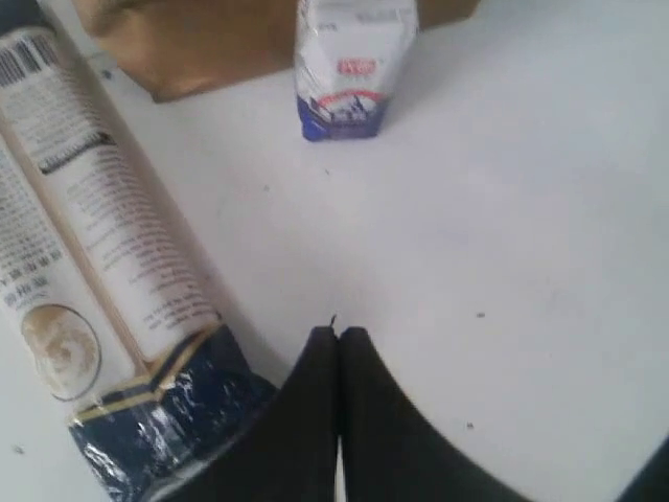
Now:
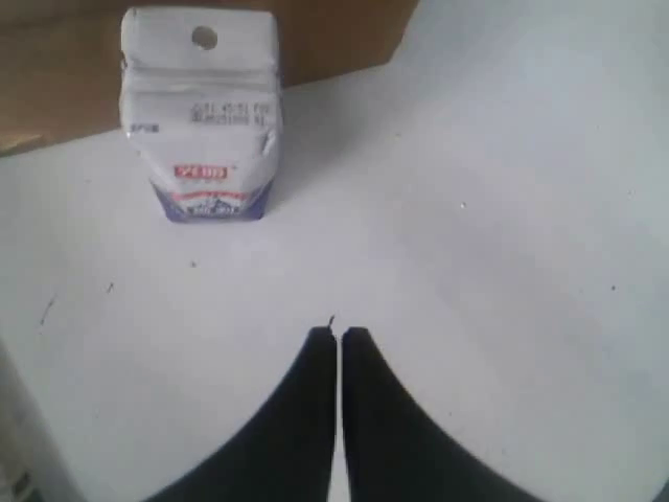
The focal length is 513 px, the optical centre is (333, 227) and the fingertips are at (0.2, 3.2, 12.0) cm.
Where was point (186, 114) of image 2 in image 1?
[353, 13]
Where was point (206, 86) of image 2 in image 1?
out of view
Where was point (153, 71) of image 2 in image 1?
out of view
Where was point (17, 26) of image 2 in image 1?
out of view
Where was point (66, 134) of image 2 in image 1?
[230, 76]
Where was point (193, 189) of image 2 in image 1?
[343, 89]
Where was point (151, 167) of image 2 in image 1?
[311, 75]
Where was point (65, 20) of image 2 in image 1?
out of view
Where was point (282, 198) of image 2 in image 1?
[395, 120]
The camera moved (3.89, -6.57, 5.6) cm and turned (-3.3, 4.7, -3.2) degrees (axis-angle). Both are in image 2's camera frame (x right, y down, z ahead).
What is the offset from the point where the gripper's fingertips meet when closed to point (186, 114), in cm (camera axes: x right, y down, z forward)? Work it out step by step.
Same point in image 1: (353, 13)
Lens distortion: small
Without the rotation = (353, 13) rotated by (3.3, -4.7, 3.2) degrees = (324, -22)
Shift in x = 324 - 186 = 138 px
Pixels from centre = 324 - 333 = -9 px
Depth = (focal length * move right - pixels from centre * move ahead) / shift = (513 * 3.89 - (-9) * 5.6) / 138 = (1995.57 - (-50.4)) / 138 = 2045.97 / 138 = 14.8 cm
Right of the camera = (x - centre x) * depth / focal length = (186 - 333) * 14.8 / 513 = -4.2 cm
Down from the camera = (y - centre y) * depth / focal length = (114 - 227) * 14.8 / 513 = -3.3 cm
Offset = (right, down, depth) - fingertips = (-4.2, -3.3, 14.8) - (0.2, 3.2, 12.0) = (-4.4, -6.5, 2.8) cm
Would closing now pinch that exact spot? no
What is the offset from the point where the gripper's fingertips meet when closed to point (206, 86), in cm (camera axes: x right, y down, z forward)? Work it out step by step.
Same point in image 1: out of view, so can't triangulate
Depth ≈ 15.4 cm
Right of the camera = (x - centre x) * depth / focal length = (206 - 333) * 15.4 / 513 = -3.8 cm
Down from the camera = (y - centre y) * depth / focal length = (86 - 227) * 15.4 / 513 = -4.2 cm
Offset = (right, down, depth) - fingertips = (-3.8, -4.2, 15.4) - (0.2, 3.2, 12.0) = (-4.0, -7.4, 3.4) cm
Would closing now pinch that exact spot? no
